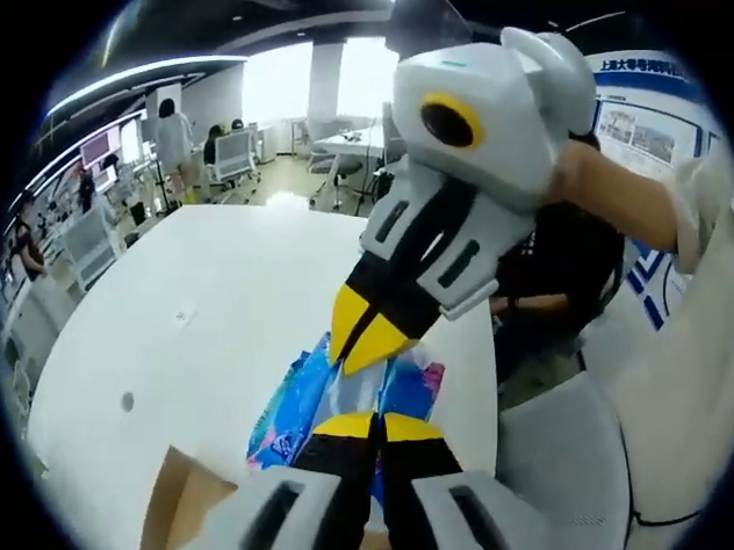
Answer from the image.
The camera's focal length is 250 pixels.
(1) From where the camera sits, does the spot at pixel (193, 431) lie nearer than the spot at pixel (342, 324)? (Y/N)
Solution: N
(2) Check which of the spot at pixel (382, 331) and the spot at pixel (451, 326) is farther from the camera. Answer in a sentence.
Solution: The spot at pixel (451, 326) lies farther out.
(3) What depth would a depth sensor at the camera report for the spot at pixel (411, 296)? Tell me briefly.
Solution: Maybe 0.110 m.
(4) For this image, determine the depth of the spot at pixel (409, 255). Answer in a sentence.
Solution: That's 0.123 m.
